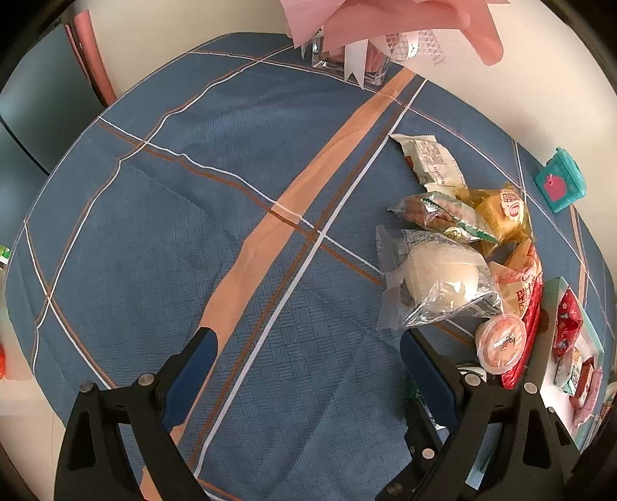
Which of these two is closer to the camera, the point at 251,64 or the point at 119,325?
the point at 119,325

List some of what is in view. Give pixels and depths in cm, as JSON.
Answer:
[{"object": "blue checked tablecloth", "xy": [162, 239], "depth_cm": 16.0}, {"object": "bun", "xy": [443, 277], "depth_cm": 12.1}]

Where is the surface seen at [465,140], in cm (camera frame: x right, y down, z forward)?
(20.2, -16.0, 22.3)

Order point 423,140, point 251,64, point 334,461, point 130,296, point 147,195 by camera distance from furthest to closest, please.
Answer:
1. point 251,64
2. point 423,140
3. point 147,195
4. point 130,296
5. point 334,461

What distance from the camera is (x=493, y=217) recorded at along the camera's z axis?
154mm

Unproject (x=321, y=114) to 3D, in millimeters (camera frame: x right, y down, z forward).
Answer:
(14, -159, 214)

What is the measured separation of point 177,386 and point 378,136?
253 mm

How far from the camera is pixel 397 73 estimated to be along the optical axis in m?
0.270

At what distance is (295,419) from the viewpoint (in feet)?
0.431

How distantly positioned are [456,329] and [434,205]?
0.102 metres

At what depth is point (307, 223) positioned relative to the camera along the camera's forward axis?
172 millimetres

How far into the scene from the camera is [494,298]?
0.121 m

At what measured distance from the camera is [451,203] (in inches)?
4.93

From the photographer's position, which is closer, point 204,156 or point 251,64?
point 204,156

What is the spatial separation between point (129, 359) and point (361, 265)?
0.190 m

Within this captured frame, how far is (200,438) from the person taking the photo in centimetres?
11.9

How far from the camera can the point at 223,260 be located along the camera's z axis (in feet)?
0.521

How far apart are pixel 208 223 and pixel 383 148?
175 mm
